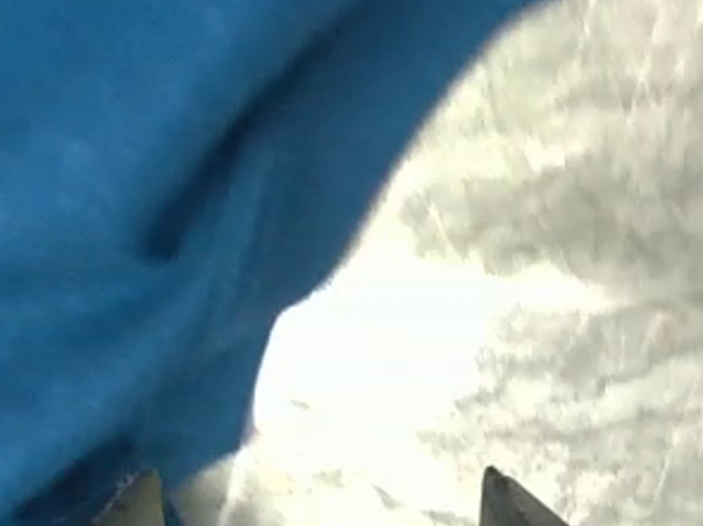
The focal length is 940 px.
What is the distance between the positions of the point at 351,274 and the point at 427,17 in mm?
55

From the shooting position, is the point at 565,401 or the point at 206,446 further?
the point at 206,446

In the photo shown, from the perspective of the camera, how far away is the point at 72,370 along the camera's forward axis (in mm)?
206

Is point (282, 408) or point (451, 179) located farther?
point (282, 408)

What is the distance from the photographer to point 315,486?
22.3cm

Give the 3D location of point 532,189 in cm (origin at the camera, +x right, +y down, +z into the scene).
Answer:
(3.5, -1.4, 18.7)

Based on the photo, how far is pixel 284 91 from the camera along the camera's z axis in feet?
0.62

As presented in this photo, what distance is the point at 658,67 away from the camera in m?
0.17

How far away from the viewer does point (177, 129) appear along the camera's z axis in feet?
0.60

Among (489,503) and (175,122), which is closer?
(489,503)

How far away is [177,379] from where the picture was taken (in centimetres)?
21.3

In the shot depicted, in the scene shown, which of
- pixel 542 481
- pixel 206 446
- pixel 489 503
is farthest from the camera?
pixel 206 446

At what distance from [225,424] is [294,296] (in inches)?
1.56

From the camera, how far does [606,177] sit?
182mm

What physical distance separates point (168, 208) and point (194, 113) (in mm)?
22

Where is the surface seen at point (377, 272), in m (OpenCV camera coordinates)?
(0.006, 0.002, 0.203)

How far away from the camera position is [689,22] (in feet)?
0.56

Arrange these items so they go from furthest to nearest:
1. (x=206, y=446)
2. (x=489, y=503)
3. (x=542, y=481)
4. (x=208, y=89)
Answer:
(x=206, y=446)
(x=542, y=481)
(x=208, y=89)
(x=489, y=503)

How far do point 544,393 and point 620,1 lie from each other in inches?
3.09

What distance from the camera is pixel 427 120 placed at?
190 mm

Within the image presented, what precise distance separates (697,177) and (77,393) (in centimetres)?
13.6

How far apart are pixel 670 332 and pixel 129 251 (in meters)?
0.11

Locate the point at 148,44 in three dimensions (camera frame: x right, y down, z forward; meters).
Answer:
(-0.039, -0.041, 0.185)
